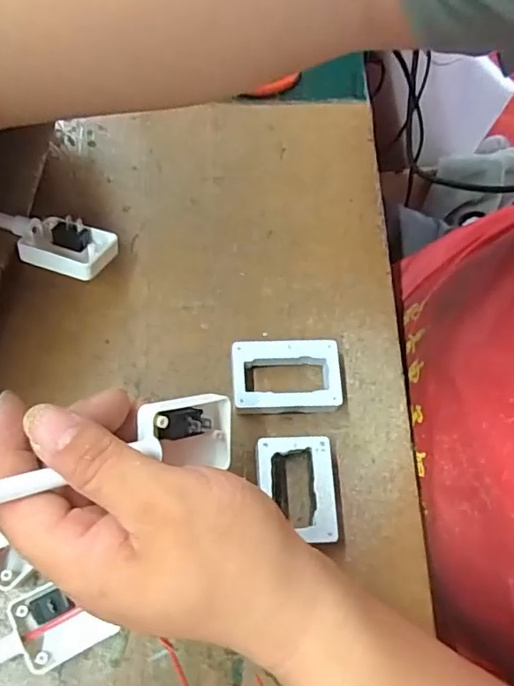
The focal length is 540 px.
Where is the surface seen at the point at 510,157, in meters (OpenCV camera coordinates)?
(0.321, -0.233, 0.750)

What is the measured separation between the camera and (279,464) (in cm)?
29.0

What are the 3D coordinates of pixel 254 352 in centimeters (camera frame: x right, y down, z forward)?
(-0.2, 0.6, 30.9)

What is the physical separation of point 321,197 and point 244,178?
0.174 feet

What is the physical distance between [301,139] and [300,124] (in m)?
0.011

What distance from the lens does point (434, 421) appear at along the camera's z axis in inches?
12.03

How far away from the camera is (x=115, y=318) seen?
0.326m

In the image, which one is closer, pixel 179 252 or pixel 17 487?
pixel 17 487

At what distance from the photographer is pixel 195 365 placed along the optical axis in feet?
1.050

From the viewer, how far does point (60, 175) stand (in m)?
0.355

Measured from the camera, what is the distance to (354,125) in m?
0.394

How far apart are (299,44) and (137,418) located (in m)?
0.171

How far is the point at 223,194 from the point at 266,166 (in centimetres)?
3.8

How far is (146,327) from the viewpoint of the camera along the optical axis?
32.6 cm

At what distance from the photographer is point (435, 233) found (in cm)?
53.3

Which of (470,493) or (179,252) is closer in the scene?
(470,493)

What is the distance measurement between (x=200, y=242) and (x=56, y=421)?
0.193 meters

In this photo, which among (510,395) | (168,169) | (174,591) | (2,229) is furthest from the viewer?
(168,169)

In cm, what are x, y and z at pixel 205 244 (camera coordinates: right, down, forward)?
(-3.4, -6.2, 35.1)

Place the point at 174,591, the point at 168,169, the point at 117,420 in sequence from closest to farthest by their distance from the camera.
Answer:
the point at 174,591 → the point at 117,420 → the point at 168,169

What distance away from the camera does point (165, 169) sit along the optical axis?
1.209 ft

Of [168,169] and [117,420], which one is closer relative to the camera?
[117,420]

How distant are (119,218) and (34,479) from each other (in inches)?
8.36
